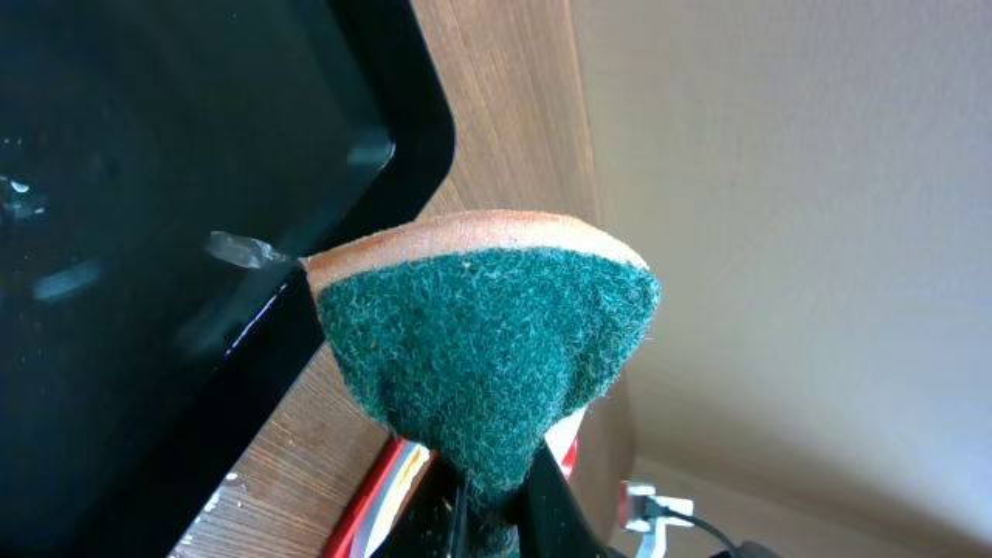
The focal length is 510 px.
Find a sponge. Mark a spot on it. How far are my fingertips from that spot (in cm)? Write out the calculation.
Where the fingertips would meet: at (491, 459), depth ≈ 9.5 cm
Sponge: at (487, 307), depth ≈ 7.4 cm
Ahead = object depth - fingertip depth = 7.4 - 9.5 = -2.1 cm
Right of the fingertips ≈ 0.0 cm
Down from the fingertips ≈ -3.0 cm
Distance = √(ahead² + right² + down²) = √((-2.1)² + 0.0² + (-3.0)²) = 3.7 cm
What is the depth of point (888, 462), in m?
0.779
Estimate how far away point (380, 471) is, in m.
0.324
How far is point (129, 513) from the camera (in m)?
0.182
